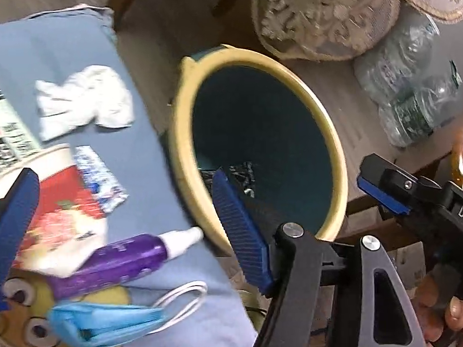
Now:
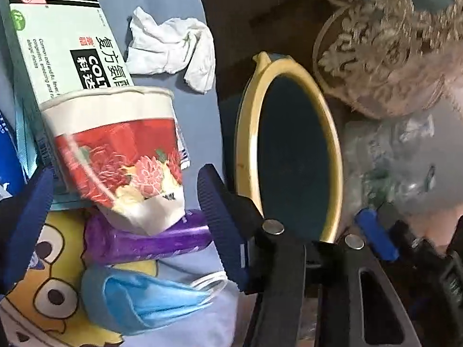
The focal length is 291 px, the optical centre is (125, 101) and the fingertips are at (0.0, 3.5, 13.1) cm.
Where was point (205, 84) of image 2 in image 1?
[125, 119]
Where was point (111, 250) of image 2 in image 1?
[57, 289]
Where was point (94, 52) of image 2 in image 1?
[1, 140]
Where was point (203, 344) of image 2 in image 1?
out of view
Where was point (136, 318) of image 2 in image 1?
[80, 339]
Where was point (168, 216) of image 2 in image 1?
[78, 256]
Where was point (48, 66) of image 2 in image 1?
out of view
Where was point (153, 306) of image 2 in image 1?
[105, 327]
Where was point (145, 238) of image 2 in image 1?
[67, 277]
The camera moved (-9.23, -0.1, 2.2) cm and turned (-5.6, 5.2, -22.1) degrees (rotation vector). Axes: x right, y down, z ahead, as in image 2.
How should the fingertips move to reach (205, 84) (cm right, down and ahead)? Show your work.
Match in image 1: (125, 119)
Lens distortion: small
Without the rotation = (125, 119) rotated by (5.6, -5.2, 22.1) degrees = (98, 85)
Disparity in x = 98 - 205 = -107 px
Pixels from centre = 98 - 125 = -27 px
Depth = (focal length * move right - pixels from centre * move ahead) / disparity = (291 * (-9.23) - (-27) * 2.2) / (-107) = (-2685.93 - (-59.4)) / (-107) = -2626.53 / (-107) = 24.5 cm
Right of the camera = (x - centre x) * depth / focal length = (205 - 125) * 24.5 / 291 = 6.7 cm
Down from the camera = (y - centre y) * depth / focal length = (84 - 101) * 24.5 / 291 = -1.4 cm
Offset = (right, down, depth) - fingertips = (6.7, -1.4, 24.5) - (0.0, 3.5, 13.1) = (6.7, -4.9, 11.4) cm
Would closing now pinch that exact spot? no
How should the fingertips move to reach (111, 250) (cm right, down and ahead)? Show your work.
Match in image 1: (57, 289)
Lens distortion: too large to triangulate
Depth ≈ 14.8 cm
Right of the camera ≈ -0.8 cm
Down from the camera ≈ 8.4 cm
Offset = (right, down, depth) - fingertips = (-0.8, 8.4, 14.8) - (0.0, 3.5, 13.1) = (-0.8, 4.9, 1.7) cm
Would closing now pinch that exact spot? no
